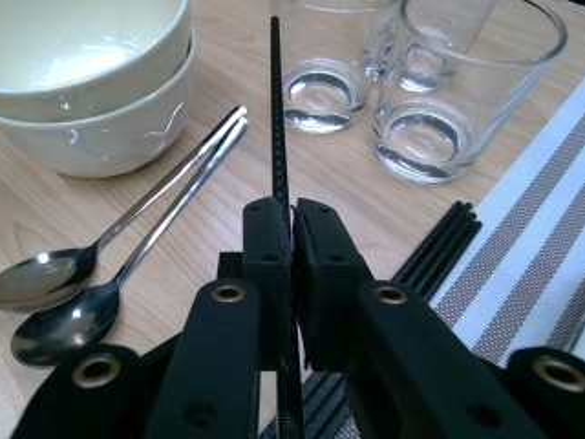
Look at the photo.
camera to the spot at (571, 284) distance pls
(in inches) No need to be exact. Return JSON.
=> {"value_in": 8}
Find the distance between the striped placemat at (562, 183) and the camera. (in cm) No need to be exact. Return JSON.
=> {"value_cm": 25}
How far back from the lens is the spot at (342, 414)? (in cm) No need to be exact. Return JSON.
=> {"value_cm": 17}
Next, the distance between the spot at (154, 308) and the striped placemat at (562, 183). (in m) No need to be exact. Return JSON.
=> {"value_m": 0.24}
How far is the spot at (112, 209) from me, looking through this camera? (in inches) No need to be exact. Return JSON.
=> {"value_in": 9}
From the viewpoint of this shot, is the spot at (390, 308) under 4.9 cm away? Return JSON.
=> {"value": false}
